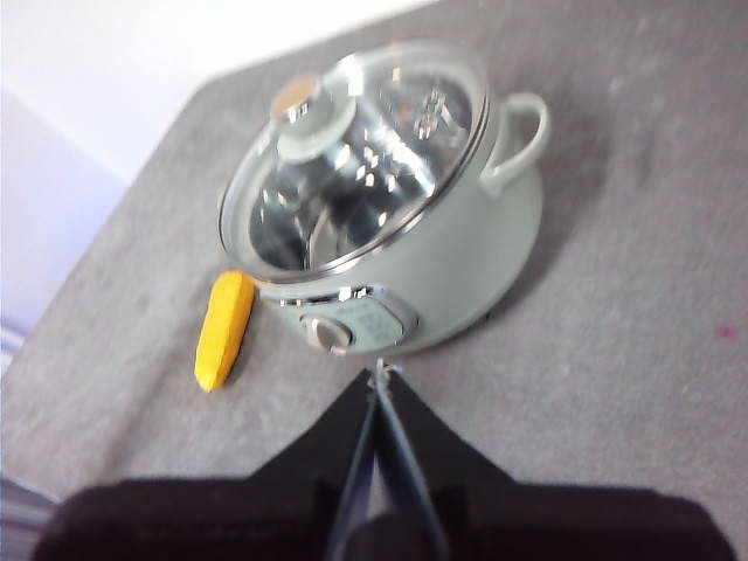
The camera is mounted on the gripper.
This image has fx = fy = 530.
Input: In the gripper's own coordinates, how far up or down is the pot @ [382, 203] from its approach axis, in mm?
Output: down: 45 mm
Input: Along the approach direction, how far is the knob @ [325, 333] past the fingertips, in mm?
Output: approx. 218 mm
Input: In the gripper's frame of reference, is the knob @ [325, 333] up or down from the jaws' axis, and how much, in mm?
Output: down: 99 mm
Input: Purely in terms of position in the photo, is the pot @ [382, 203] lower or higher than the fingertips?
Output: higher
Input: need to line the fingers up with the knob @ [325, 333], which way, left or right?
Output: left
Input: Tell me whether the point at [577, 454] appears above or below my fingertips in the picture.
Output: below
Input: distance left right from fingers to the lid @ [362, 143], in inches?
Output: left: 0.7 in
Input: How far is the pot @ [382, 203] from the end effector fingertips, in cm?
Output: approx. 39.1 cm
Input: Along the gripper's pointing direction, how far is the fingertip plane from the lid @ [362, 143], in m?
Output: approx. 0.381 m
